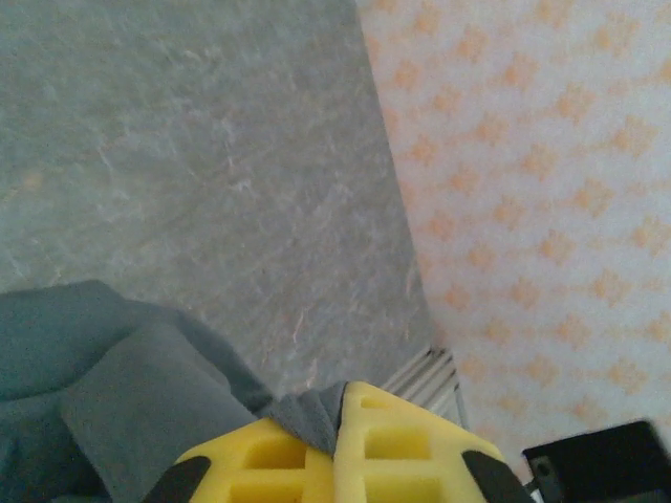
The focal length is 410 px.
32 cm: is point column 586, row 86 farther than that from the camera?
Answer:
yes
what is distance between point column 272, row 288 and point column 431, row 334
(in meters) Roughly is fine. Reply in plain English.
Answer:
Point column 431, row 334 lies at a distance from point column 272, row 288 of about 0.39 m.
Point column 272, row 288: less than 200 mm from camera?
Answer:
no
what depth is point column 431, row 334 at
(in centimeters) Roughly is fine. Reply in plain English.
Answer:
The z-distance from the camera to point column 431, row 334 is 77 cm.
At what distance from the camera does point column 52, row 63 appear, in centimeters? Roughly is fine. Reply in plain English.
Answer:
The camera is separated from point column 52, row 63 by 34 cm.
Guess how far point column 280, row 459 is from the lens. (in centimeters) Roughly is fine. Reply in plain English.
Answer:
Along the camera's viewing axis, point column 280, row 459 is 7 cm out.
